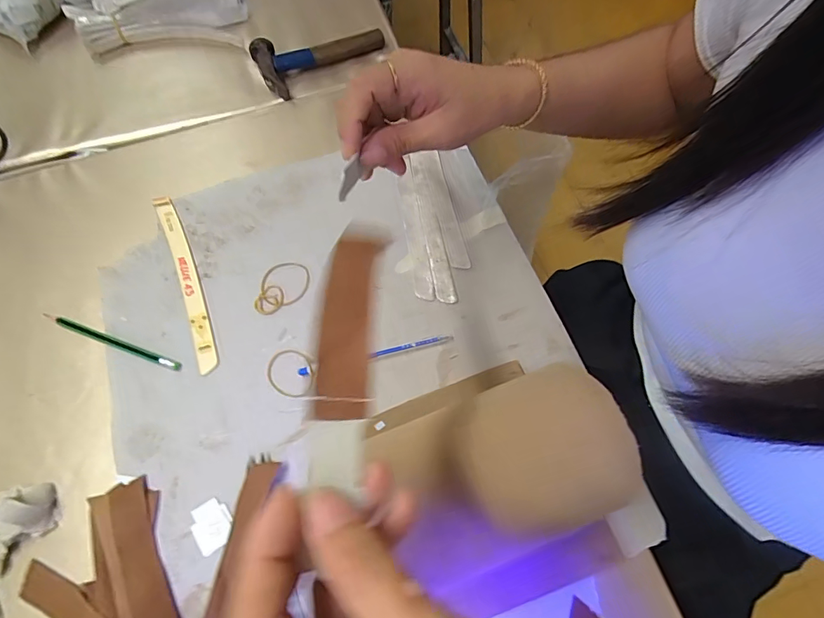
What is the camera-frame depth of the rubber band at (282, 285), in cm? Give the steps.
Edges: (253, 302), (310, 274)
Physical span parallel to the image plane: about 6.1 cm
Apparent span = sqrt((310 - 253)^2 + (302 - 274)^2) = 64 px
Focal length: about 450 px
Distance = focal length * physical span / apparent span = 450 * 6.1 / 64 = 42.9 cm
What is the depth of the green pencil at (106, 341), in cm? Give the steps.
Edges: (45, 315), (181, 368)
Physical span parallel to the image plane: about 13.5 cm
Apparent span = sqrt((181 - 45)^2 + (368 - 315)^2) = 146 px
Distance = focal length * physical span / apparent span = 450 * 13.5 / 146 = 41.6 cm
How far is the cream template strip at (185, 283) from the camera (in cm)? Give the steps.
Edges: (164, 197), (212, 371)
Physical span parallel to the image plane: about 17.7 cm
Apparent span = sqrt((212 - 164)^2 + (371 - 197)^2) = 180 px
Distance = focal length * physical span / apparent span = 450 * 17.7 / 180 = 44.2 cm
